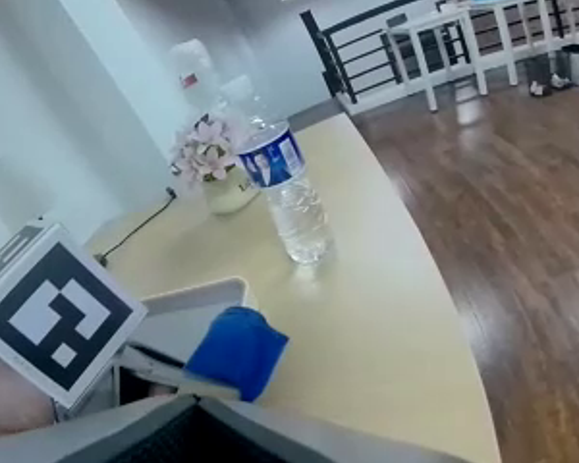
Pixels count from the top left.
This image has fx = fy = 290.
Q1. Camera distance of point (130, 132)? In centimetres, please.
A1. 116.6 cm

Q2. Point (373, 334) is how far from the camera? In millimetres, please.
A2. 265 mm

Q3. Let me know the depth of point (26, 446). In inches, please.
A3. 1.8 in

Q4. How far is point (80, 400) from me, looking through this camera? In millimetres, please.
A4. 101 mm

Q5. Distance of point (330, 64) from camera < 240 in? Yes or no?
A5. yes

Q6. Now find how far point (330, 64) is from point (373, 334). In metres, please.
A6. 4.328 m

